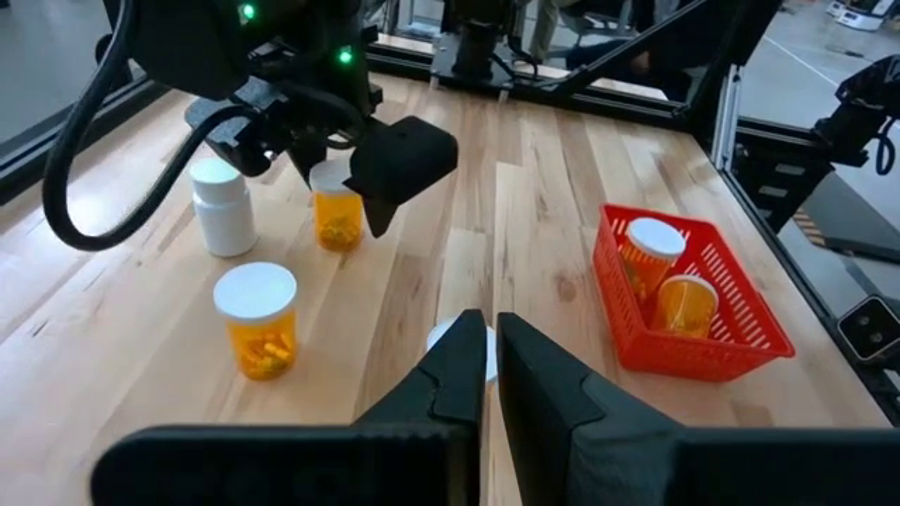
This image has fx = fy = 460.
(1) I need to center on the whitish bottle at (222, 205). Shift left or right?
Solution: Left, as far as I can tell.
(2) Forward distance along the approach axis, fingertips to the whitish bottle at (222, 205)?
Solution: 231 millimeters ahead.
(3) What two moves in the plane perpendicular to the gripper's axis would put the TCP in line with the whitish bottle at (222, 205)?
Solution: It's 182 millimeters to the left and 24 millimeters down in the gripper's frame.
